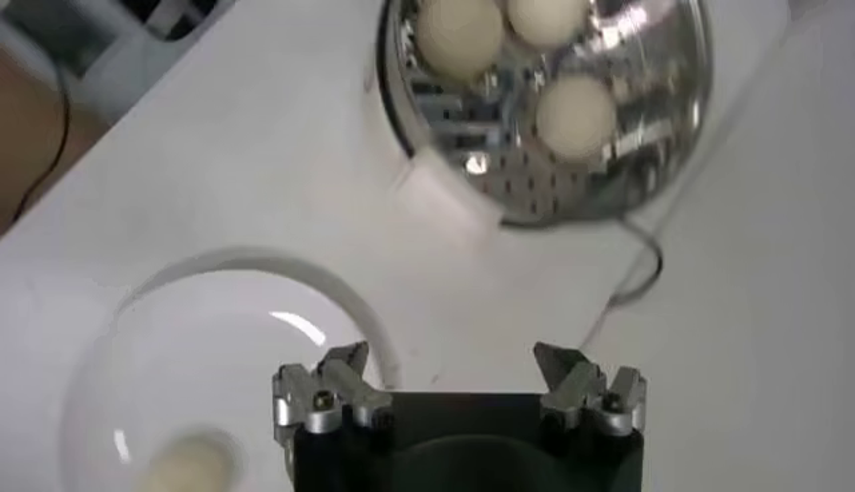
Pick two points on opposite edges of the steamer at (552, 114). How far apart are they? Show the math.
Actual size ~ 27.4 cm
Opposite edges: (393, 114), (704, 114)
Apparent size = 704 - 393 = 311 px
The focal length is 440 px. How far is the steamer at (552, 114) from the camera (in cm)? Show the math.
Depth = focal length * actual size / apparent size = 440 * 27.4 / 311 = 38.8 cm
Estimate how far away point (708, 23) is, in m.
0.39
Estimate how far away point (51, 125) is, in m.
1.03
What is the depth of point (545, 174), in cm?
42.2
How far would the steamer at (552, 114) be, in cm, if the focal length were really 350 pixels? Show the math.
Depth = focal length * actual size / apparent size = 350 * 27.4 / 311 = 30.8 cm
